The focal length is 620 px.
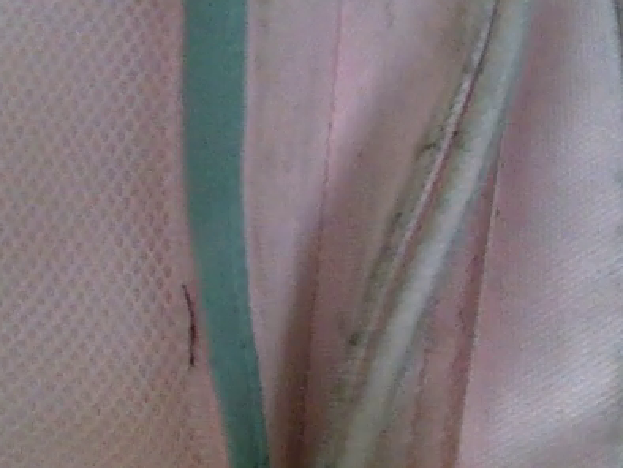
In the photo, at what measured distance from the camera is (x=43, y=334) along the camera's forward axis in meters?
0.08

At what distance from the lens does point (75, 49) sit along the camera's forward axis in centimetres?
8.5

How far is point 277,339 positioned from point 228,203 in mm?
21

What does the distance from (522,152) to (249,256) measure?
5.7 cm

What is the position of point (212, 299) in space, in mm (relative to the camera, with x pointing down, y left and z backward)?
(9, 14, -84)

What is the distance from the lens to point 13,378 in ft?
0.27

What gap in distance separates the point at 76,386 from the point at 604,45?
11.1 cm

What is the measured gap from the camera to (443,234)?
0.300 feet

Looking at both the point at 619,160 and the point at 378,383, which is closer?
the point at 378,383

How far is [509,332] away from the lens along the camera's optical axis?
0.11 metres

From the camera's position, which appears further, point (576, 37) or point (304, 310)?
point (576, 37)

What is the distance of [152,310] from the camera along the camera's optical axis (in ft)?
0.28

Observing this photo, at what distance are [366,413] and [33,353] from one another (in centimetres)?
4.7

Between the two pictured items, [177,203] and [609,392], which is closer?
[177,203]

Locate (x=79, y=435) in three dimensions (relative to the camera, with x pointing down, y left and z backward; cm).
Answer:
(2.8, 3.2, -8.3)

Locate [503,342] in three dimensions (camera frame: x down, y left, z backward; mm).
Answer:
(19, -34, -109)

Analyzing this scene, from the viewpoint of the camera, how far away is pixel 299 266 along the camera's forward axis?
0.09m

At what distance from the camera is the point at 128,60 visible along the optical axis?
87 mm

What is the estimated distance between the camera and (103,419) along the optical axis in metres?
0.08
